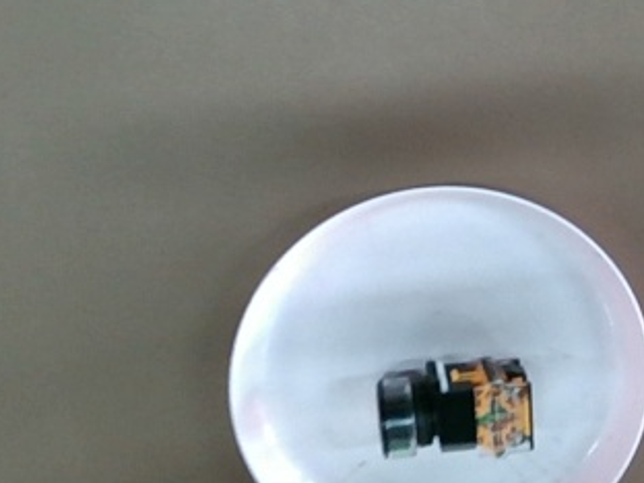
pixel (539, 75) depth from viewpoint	32.6 cm
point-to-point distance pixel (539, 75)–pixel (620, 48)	3.6 cm
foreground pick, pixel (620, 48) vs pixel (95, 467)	Pixel (620, 48)
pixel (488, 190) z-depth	32.3 cm
